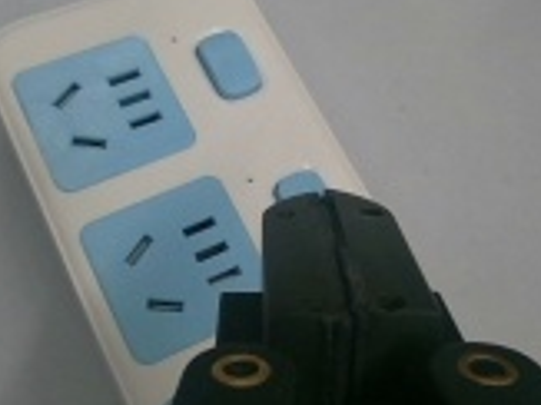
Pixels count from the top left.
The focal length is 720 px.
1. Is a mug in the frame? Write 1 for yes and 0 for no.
0
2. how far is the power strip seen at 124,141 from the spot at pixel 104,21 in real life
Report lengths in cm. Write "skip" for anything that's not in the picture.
3.4
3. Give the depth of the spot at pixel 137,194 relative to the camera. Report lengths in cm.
16.2
